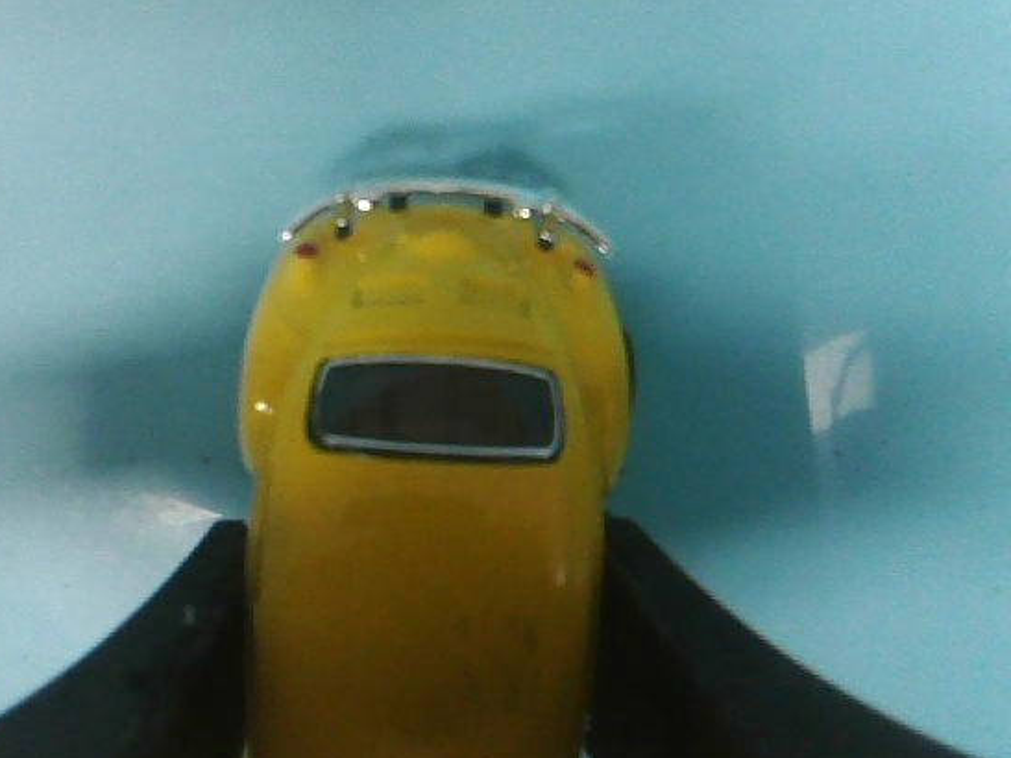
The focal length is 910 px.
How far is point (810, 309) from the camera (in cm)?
13.5
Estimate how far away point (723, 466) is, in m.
0.140
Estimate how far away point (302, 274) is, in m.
0.105
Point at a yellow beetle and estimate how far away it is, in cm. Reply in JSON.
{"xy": [433, 403], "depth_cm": 8.8}
